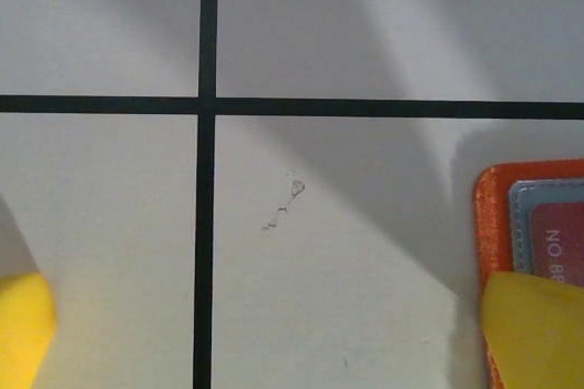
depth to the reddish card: 0.09 m
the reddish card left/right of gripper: right
